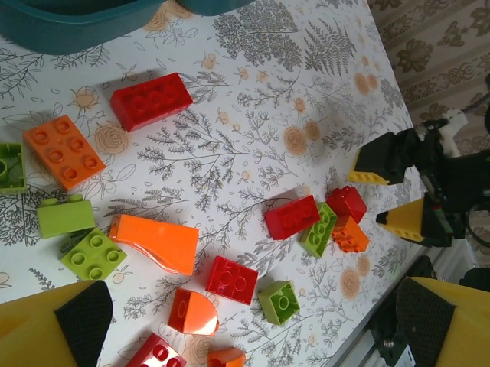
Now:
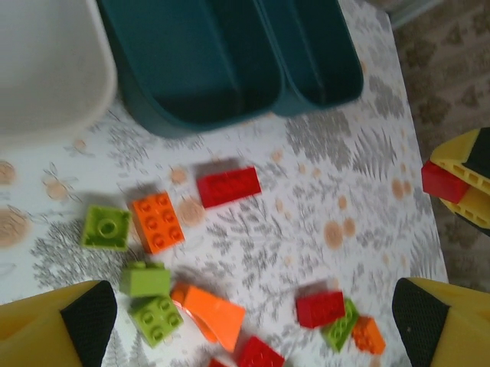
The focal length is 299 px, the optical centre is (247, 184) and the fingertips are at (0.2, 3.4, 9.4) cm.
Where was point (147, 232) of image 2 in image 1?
[52, 166]
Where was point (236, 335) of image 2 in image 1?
[195, 259]
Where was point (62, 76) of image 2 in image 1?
out of view
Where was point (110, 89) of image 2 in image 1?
out of view
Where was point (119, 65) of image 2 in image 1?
out of view
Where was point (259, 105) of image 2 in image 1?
out of view
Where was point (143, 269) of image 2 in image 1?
[54, 206]
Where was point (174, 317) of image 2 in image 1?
[114, 253]
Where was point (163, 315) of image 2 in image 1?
[98, 252]
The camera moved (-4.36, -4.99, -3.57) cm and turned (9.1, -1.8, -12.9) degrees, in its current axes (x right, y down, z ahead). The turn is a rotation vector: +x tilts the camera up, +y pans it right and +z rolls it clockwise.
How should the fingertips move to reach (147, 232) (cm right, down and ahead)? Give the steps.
Match in image 1: (52, 166)
Lens distortion: small
Corrected for the turn = (52, 166) rotated by (-9.1, 1.8, 12.9) degrees = (70, 172)
Shift in x = 70 - 147 = -77 px
Pixels from centre = 70 - 247 = -177 px
Depth = (focal length · move right - pixels from centre · move ahead) / shift = (299 · (-4.36) - (-177) · (-3.57)) / (-77) = (-1303.64 - 631.89) / (-77) = -1935.53 / (-77) = 25.1 cm
Right of the camera = (x - centre x) · depth / focal length = (147 - 247) · 25.1 / 299 = -8.4 cm
Down from the camera = (y - centre y) · depth / focal length = (232 - 184) · 25.1 / 299 = 4.0 cm
Offset = (right, down, depth) - fingertips = (-8.4, 4.0, 25.1) - (0.2, 3.4, 9.4) = (-8.6, 0.6, 15.7) cm
If I closed now, would that point be between the fingertips? no
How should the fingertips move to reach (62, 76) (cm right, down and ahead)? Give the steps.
Match in image 1: out of view, so can't triangulate
Depth by eye ≈ 24.4 cm
Right of the camera ≈ -15.3 cm
Down from the camera ≈ -8.9 cm
Offset = (right, down, depth) - fingertips = (-15.3, -8.9, 24.4) - (0.2, 3.4, 9.4) = (-15.5, -12.3, 15.0) cm
If I closed now, would that point be between the fingertips? no
